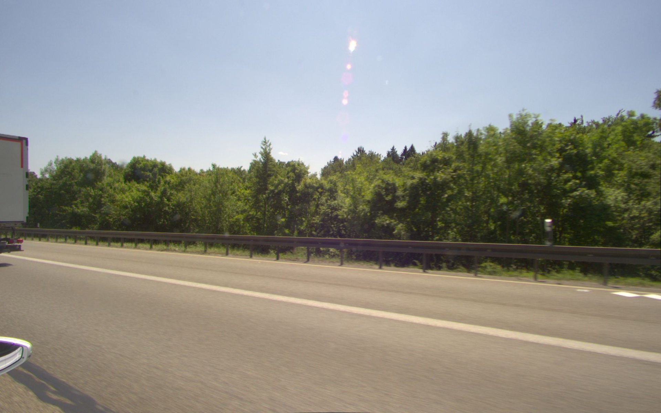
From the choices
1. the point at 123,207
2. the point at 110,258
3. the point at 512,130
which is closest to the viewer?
the point at 110,258

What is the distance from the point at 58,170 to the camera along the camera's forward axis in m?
36.7

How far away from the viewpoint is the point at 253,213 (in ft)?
91.1

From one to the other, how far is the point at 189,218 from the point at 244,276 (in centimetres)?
2041

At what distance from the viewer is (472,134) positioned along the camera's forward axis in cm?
1447

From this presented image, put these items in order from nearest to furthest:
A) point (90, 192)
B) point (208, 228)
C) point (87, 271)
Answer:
1. point (87, 271)
2. point (208, 228)
3. point (90, 192)

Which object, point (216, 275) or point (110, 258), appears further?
point (110, 258)

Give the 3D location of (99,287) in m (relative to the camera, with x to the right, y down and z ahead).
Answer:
(-4.86, 1.50, 7.09)

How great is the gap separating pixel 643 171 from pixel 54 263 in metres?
22.4

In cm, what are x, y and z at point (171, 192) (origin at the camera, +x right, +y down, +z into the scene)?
(-1341, -160, 2845)

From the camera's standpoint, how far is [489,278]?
8273mm

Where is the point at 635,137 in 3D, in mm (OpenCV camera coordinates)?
(16542, -3958, 18353)

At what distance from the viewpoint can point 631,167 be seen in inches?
612

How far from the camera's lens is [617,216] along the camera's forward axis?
46.1ft

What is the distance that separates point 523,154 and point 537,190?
2.07 meters

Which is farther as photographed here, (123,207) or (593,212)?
(123,207)

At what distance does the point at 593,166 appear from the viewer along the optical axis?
620 inches

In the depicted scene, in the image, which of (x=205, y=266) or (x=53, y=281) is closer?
(x=53, y=281)

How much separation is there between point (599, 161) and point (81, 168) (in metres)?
41.9

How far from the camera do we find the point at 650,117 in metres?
17.4

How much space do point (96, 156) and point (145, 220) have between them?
849 cm

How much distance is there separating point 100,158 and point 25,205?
91.6ft

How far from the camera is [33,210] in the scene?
10.6 metres
